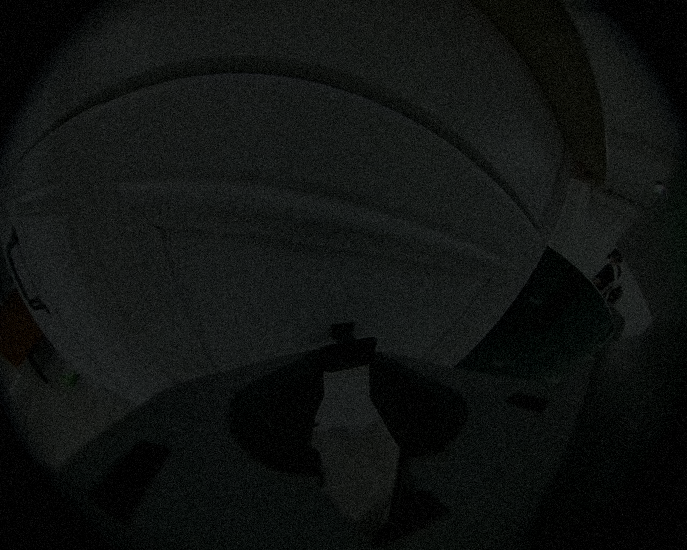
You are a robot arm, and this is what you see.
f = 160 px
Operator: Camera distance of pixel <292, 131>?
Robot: 0.05m.
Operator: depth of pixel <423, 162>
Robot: 0.06m.
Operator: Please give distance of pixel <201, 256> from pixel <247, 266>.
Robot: 0.03m.
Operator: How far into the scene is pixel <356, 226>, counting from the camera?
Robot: 0.08m.
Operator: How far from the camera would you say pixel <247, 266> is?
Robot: 0.09m.
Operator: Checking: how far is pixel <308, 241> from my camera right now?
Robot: 0.08m.
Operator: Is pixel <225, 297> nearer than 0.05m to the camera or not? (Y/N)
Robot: N.
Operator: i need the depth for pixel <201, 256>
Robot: 0.08m.
